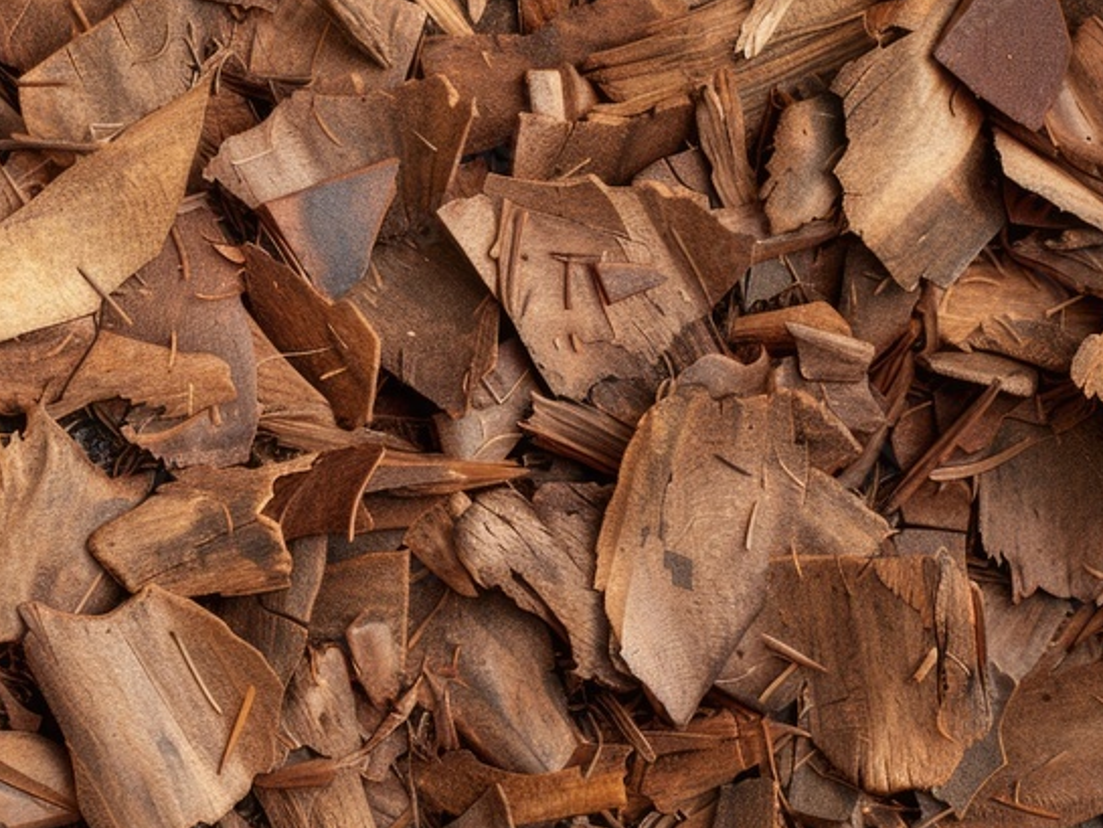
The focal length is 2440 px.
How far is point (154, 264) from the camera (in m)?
0.374
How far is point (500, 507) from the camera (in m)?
0.385
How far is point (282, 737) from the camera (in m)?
0.374
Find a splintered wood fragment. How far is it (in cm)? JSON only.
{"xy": [729, 559], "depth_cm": 38.8}
